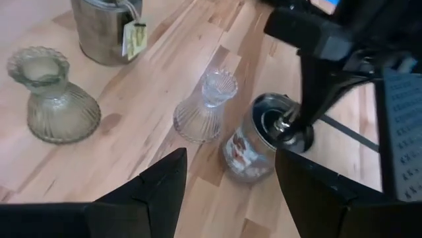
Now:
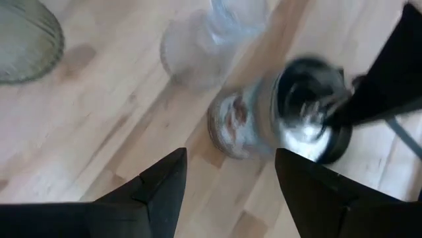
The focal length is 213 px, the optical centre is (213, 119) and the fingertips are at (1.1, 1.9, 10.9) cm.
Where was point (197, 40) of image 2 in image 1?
[198, 110]
